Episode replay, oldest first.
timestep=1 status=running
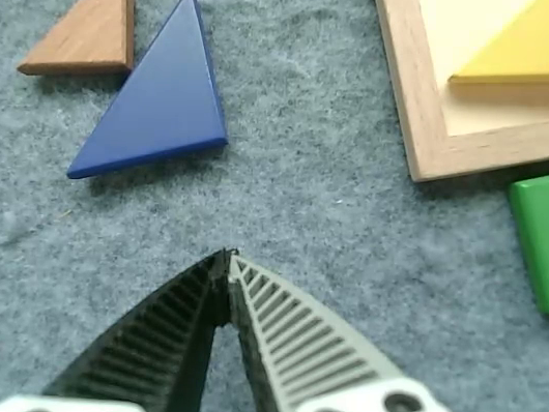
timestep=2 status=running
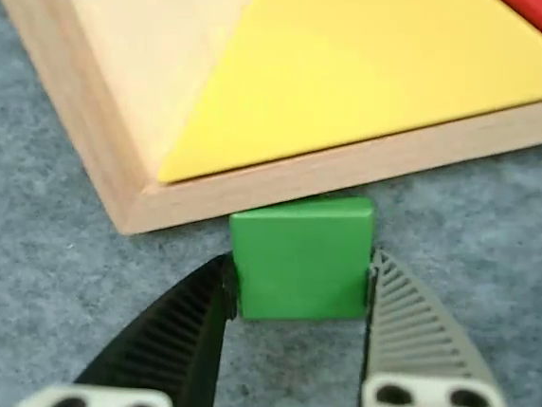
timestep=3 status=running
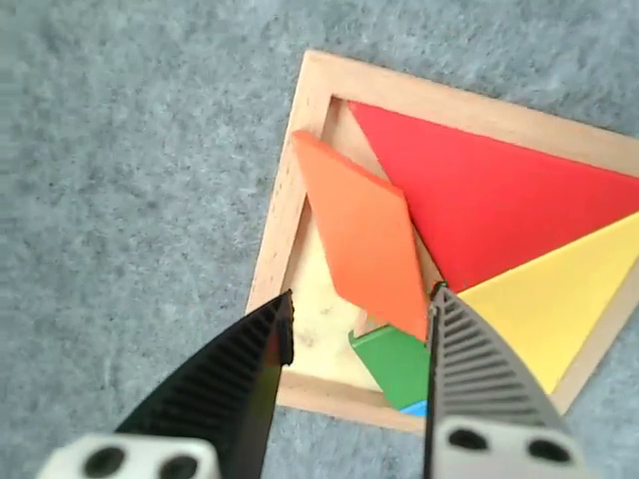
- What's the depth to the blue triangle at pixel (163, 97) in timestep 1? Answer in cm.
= 13.2
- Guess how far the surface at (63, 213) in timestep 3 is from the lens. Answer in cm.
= 14.6
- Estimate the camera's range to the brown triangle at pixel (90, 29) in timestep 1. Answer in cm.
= 13.4
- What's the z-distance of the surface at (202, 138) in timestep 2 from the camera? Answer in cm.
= 9.7
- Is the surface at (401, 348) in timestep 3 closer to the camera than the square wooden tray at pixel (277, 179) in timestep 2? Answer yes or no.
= no
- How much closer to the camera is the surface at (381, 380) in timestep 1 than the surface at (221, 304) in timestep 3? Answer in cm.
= 7.8
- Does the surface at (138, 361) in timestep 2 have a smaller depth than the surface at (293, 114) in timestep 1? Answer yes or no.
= yes
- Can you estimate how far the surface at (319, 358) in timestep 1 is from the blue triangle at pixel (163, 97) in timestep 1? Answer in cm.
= 8.4
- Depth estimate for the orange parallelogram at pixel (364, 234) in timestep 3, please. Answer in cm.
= 12.7
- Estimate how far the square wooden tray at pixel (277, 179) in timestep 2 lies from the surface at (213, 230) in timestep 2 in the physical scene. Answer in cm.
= 2.7
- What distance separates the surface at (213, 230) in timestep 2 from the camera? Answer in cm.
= 11.6
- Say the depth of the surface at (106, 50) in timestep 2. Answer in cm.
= 9.0
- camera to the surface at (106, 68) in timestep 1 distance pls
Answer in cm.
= 13.6
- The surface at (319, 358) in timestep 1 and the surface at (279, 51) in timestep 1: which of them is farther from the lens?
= surface at (279, 51) in timestep 1
